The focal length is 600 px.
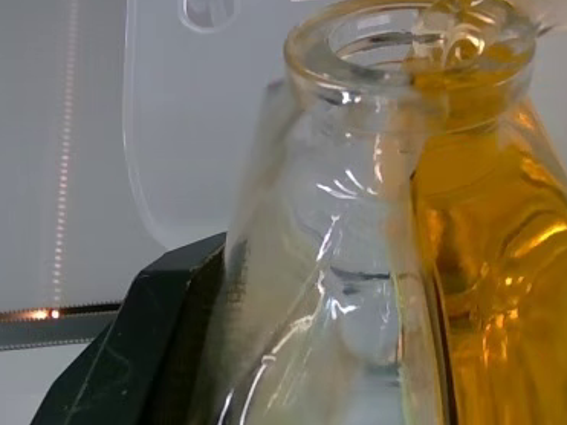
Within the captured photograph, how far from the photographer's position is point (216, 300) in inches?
3.01

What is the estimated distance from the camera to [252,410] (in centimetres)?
6.6

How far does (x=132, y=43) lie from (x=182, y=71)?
29 millimetres

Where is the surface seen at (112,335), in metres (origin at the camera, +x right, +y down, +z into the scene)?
(-0.018, 0.013, 0.069)

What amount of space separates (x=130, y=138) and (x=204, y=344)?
22.5 cm

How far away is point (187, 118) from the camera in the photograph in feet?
0.933

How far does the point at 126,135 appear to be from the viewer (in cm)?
28.4

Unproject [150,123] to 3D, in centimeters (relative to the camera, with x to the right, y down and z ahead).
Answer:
(-6.1, -4.2, 28.4)

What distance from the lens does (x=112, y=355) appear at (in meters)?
0.067

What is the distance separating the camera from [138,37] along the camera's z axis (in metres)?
0.294

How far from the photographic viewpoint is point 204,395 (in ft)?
0.226

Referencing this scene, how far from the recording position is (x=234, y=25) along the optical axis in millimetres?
295

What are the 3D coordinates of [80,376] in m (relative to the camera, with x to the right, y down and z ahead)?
(-0.021, 0.017, 0.066)

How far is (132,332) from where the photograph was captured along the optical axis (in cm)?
6.9

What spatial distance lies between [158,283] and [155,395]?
15 millimetres
